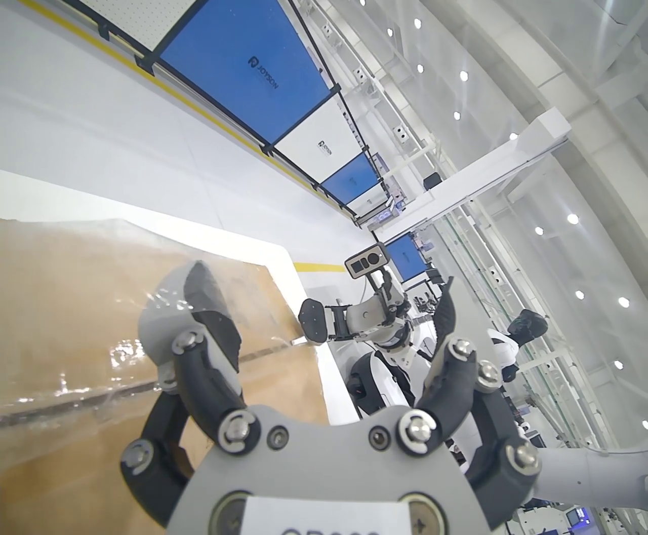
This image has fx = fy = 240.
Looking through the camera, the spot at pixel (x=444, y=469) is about 0.05 meters away.
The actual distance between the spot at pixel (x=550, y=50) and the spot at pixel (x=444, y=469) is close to 5.78 meters.
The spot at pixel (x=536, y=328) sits 1.62 meters from the camera.
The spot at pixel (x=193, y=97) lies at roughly 2.04 meters from the camera.
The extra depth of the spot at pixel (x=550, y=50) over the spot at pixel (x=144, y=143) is 1.90 meters.
